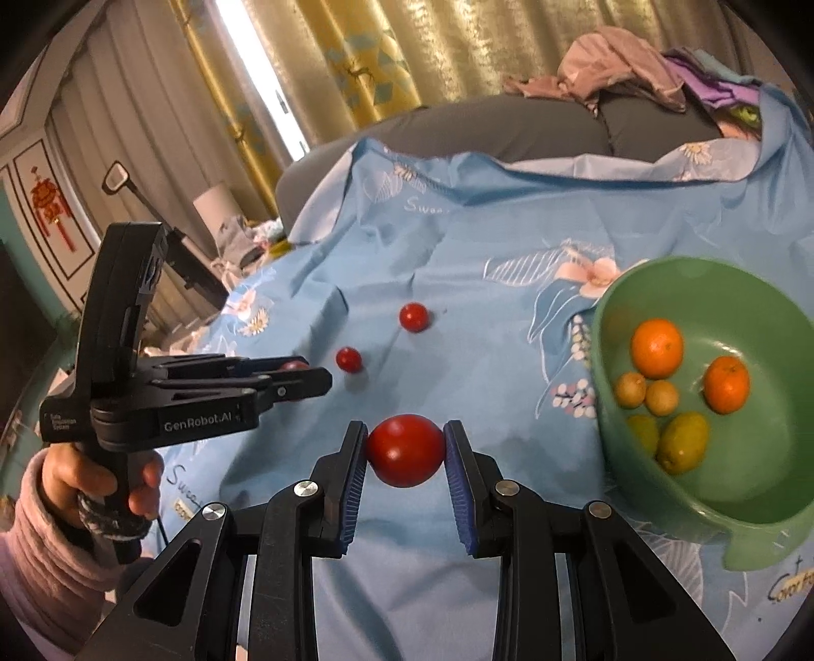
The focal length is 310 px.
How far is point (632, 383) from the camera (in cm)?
17.3
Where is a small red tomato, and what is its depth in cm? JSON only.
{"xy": [405, 448], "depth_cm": 10.4}
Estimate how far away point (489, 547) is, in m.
0.065
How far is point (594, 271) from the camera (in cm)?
26.8
